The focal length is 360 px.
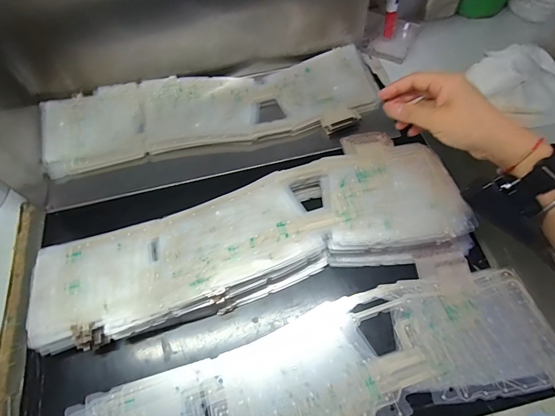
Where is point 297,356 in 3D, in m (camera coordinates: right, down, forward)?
(0.020, 0.145, 0.348)

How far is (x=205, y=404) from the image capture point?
337mm

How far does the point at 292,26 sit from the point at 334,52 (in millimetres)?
79

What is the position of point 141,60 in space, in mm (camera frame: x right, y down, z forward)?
(-187, -202, 490)

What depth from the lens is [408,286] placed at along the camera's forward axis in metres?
0.38

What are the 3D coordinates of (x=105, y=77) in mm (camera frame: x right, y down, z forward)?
(-243, -184, 504)

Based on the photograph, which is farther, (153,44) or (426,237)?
(153,44)

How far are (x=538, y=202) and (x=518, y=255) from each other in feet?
0.27

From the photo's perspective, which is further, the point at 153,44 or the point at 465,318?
the point at 153,44

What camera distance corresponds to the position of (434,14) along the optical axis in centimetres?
56.9

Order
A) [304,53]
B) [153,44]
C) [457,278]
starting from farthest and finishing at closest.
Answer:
[304,53] → [153,44] → [457,278]

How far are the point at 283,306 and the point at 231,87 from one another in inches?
12.63

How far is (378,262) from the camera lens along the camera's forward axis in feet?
1.27

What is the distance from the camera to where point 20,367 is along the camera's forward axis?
36.9 centimetres

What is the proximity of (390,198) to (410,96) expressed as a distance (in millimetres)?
125

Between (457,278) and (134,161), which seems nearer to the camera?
(457,278)

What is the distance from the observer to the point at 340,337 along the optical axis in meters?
0.36

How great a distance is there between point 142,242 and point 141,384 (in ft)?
0.47

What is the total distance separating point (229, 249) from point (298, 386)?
0.15 m

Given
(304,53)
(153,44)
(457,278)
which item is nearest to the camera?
(457,278)

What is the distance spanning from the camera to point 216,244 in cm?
37.2

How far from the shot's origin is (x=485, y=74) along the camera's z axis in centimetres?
48.9

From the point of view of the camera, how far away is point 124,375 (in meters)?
0.35
